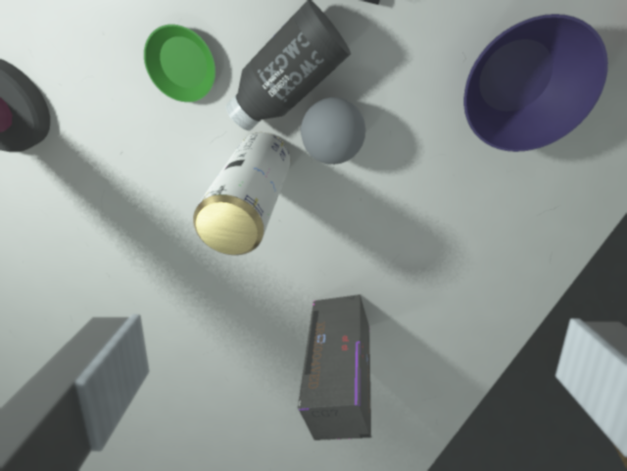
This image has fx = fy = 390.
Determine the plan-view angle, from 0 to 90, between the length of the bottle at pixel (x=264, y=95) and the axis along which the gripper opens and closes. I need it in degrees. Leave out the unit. 43
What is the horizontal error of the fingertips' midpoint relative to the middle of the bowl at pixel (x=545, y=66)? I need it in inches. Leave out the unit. 5.1
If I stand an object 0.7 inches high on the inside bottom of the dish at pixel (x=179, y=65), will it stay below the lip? No
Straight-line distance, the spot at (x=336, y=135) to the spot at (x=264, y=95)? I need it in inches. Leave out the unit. 2.6
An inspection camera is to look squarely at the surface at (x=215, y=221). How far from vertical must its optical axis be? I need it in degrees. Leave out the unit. 0
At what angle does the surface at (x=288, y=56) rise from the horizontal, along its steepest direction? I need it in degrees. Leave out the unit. 17
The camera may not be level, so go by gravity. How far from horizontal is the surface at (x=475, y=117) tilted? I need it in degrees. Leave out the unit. 67
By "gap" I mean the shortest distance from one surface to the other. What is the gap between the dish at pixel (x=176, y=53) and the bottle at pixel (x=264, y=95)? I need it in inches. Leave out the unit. 0.8
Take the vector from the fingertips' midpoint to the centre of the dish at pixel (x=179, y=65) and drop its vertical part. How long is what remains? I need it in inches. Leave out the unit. 6.2
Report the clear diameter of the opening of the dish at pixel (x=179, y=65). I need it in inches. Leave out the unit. 2.4
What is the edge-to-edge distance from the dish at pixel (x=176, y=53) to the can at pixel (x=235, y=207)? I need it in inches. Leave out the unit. 2.0
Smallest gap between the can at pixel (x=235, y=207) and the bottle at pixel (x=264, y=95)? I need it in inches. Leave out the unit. 0.4
